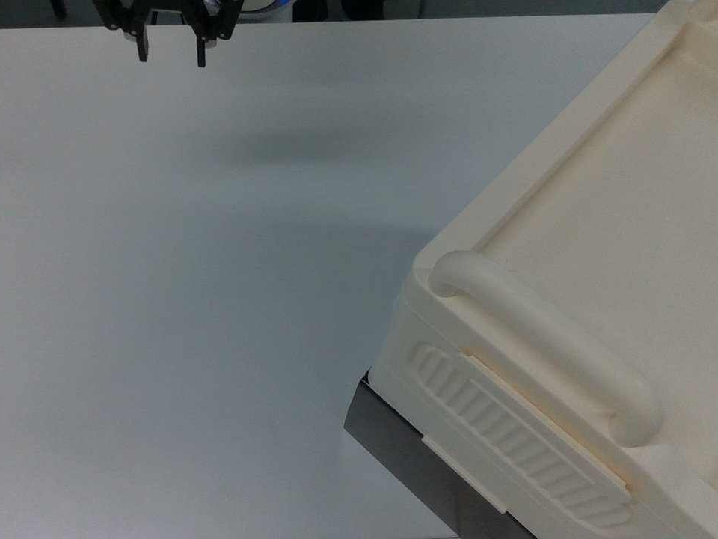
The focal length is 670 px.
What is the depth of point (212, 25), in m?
0.633
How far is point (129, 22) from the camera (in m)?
0.623
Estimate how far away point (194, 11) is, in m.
0.600
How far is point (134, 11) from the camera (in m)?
0.601
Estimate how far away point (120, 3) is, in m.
0.627
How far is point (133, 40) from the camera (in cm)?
64.8
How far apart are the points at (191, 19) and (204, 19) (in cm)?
3.2
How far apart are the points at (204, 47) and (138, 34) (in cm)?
6.4
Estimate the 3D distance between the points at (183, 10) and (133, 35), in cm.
6.6
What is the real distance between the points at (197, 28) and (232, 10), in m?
0.042
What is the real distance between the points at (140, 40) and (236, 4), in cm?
10.8
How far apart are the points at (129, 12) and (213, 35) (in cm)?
8.1
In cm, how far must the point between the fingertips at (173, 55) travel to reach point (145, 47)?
3.1
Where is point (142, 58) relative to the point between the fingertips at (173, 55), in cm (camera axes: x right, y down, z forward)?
-2.9, 0.7, -1.1
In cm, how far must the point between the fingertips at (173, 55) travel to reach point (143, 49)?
3.2
